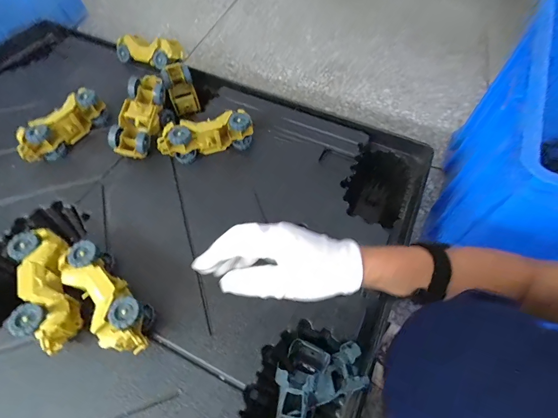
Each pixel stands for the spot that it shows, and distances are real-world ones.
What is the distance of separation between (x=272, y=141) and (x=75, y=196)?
372 mm

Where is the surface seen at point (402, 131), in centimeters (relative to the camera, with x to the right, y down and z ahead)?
(30.6, -19.3, 76.3)

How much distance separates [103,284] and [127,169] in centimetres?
24.4

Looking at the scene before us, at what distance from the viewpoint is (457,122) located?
0.757 m

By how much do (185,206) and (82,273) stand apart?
18.4cm

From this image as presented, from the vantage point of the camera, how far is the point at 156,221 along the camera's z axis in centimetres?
52.5

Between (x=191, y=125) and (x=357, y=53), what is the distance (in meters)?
0.568

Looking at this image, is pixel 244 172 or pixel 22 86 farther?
pixel 22 86

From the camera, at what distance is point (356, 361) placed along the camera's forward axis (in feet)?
1.393

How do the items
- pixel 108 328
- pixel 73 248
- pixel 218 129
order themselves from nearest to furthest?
pixel 108 328, pixel 73 248, pixel 218 129

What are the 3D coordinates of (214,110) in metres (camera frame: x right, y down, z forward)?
(-0.140, -0.214, 0.665)

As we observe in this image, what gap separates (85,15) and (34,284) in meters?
1.000

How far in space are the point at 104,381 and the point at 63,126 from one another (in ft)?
1.505

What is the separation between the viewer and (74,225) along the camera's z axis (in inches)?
22.19

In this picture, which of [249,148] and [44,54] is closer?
[249,148]

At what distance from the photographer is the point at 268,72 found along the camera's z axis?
2.948 ft

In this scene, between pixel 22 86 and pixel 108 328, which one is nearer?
pixel 108 328

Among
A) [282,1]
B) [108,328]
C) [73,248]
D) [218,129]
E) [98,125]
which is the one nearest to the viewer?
[108,328]

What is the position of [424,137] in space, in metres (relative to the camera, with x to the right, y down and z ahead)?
(0.355, -0.175, 0.750)

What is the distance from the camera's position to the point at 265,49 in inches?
36.47

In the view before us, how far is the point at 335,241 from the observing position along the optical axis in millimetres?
295

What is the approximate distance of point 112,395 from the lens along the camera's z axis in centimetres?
39.1

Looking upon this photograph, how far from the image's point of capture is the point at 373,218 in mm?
667
